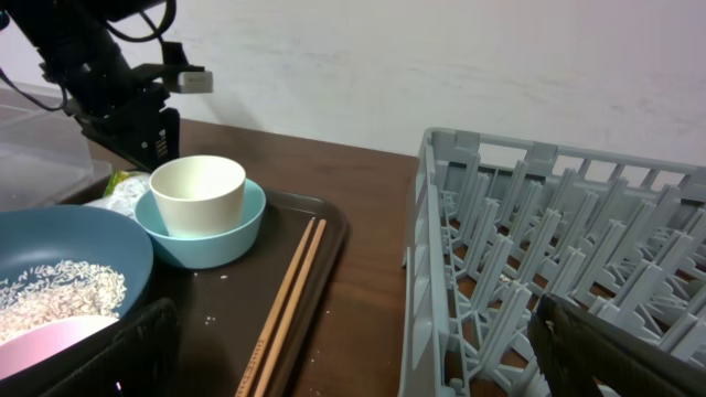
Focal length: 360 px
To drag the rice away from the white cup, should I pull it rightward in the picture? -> No
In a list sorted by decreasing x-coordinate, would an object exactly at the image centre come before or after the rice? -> Before
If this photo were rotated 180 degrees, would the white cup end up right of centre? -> Yes
